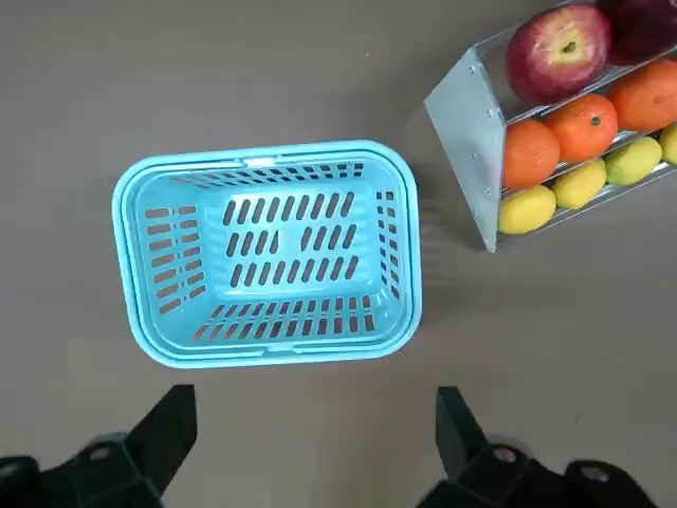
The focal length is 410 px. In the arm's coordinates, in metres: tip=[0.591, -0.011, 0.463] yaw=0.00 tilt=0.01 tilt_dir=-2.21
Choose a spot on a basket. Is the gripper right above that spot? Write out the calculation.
Basket: pixel (264, 160)
Going straight down, the gripper lands at: (341, 253)
Offset right in the image ~ -0.076 m
Offset up in the image ~ 0.118 m
Image right, in the arm's axes = (cos(yaw), sin(yaw)) = (cos(0.00), sin(0.00)) = (1.000, 0.000)
Image up, in the arm's axes = (-sin(yaw), cos(yaw)) = (0.000, 1.000)
Move = offset right * image right + offset up * image up = -0.076 * (1.000, 0.000) + 0.118 * (0.000, 1.000) = (-0.076, 0.118) m
New position = tip + move = (0.591, -0.011) + (-0.076, 0.118) = (0.515, 0.107) m
Distance to move = sqrt((-0.076)**2 + 0.118**2) = 0.140 m
Lined up (within 0.02 m)? 0.140 >= 0.02, so no
